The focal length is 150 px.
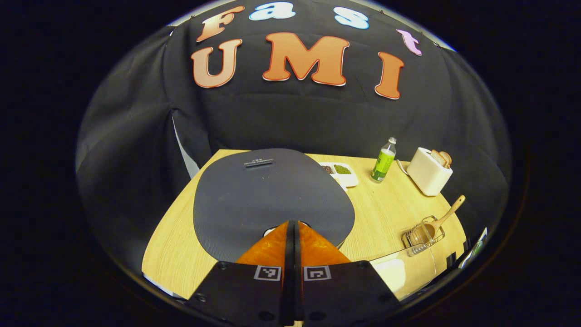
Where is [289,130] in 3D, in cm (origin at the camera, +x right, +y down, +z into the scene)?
(-1.2, -19.8, 69.2)

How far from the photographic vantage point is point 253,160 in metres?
0.259

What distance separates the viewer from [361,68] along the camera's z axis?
1.471ft

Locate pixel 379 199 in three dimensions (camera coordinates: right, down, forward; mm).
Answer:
(312, 137, 436)

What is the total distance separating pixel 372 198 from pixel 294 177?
1.210 feet

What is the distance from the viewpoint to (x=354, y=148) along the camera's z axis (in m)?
0.719

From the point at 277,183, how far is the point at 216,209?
0.328 feet

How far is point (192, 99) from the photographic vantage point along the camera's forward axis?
642mm

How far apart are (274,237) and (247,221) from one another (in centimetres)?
6.6

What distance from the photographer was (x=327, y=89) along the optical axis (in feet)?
1.769

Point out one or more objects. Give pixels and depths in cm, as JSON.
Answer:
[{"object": "rice cooker", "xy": [272, 195], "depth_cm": 19.7}]

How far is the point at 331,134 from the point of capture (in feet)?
2.246

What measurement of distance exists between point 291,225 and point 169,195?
1.033 m

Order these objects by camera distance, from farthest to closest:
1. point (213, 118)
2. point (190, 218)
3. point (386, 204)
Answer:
point (213, 118) → point (386, 204) → point (190, 218)

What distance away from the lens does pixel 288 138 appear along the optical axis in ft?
2.378

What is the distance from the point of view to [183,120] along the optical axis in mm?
714

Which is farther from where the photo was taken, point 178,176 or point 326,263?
point 178,176

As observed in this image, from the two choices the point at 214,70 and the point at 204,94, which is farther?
the point at 204,94
